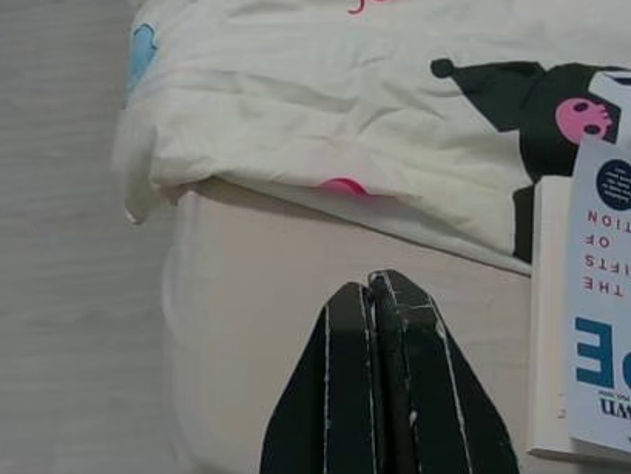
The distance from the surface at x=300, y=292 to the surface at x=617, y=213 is 8.5in.
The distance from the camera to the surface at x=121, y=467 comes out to 31.4in.
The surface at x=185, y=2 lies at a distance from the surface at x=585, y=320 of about 17.0in.
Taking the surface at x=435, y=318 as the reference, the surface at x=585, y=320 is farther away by 11.0in.
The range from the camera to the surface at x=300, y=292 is 17.8in.
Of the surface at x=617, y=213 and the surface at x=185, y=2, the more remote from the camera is the surface at x=185, y=2.
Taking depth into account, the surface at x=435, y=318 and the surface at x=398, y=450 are 0.8in apart.
